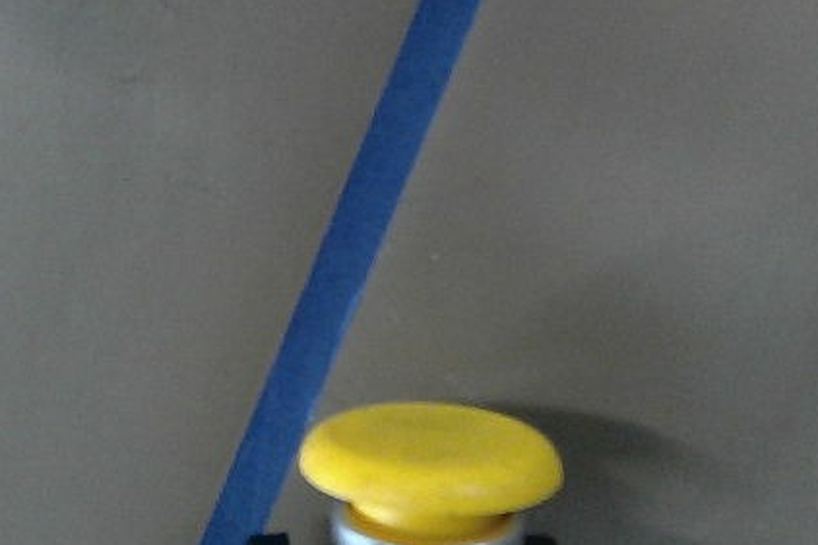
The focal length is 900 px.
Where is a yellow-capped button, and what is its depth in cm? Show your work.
Location: (427, 474)
Endpoints: (303, 475), (561, 475)
Size in the image = 561 - 303 = 258 px
Actual size ~ 4.1 cm
Depth = focal length * actual size / size in the image = 900 * 4.1 / 258 = 14.3 cm
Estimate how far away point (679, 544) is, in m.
0.174
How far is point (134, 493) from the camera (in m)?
0.169
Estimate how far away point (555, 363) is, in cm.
16.9
